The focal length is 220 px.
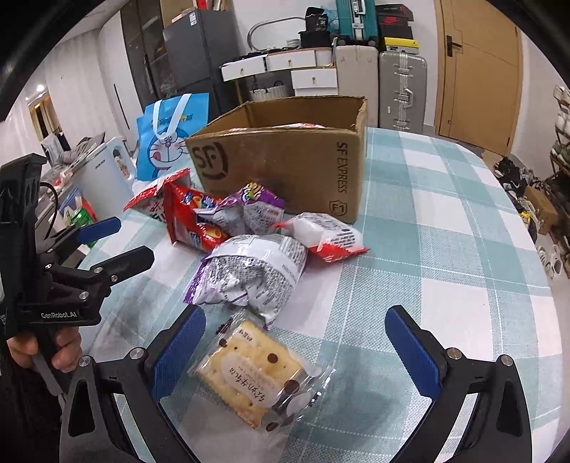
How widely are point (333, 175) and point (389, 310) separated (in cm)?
13.0

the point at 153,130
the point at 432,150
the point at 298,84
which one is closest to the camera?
the point at 432,150

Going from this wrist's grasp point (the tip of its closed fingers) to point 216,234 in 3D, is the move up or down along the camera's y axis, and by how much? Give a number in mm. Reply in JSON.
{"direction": "up", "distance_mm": 49}

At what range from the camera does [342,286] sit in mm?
180

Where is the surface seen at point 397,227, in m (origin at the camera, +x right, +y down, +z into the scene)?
(0.111, -0.021, 0.218)

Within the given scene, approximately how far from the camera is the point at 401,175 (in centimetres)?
29.0

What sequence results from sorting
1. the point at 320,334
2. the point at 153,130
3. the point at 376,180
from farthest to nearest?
the point at 153,130 > the point at 376,180 > the point at 320,334

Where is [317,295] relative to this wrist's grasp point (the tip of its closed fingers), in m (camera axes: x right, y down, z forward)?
(0.018, 0.004, 0.047)

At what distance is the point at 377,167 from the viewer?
12.20 inches

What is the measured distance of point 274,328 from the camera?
16.1cm

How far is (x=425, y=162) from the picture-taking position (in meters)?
0.315

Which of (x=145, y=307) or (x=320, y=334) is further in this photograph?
(x=145, y=307)

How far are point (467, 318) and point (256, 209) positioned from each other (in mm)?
203

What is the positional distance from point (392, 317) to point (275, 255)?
8.9 centimetres

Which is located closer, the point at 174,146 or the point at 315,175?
the point at 315,175

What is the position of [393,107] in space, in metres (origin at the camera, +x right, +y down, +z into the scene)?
(0.726, -1.023, 1.252)

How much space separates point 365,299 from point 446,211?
0.172 metres

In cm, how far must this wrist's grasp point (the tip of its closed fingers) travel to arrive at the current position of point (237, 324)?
5.5

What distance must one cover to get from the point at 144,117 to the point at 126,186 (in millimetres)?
222

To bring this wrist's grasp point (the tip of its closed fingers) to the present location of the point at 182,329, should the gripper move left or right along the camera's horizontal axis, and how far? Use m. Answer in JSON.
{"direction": "left", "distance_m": 0.051}

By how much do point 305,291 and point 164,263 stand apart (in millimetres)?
167

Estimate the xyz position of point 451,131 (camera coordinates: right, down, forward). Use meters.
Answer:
(1.567, -1.156, 1.542)

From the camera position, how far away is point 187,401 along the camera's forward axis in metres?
0.121

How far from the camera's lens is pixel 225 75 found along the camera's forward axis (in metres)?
1.385

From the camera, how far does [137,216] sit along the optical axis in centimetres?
30.8

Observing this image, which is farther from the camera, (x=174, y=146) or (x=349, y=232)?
(x=174, y=146)

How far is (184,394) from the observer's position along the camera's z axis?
12.5 centimetres
